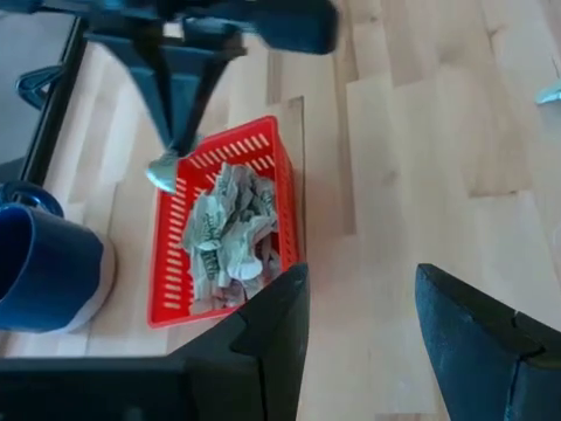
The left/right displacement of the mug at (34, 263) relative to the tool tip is 24.6 cm to the left.
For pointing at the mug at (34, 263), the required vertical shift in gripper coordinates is down.
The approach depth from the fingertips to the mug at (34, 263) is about 17.0 cm.
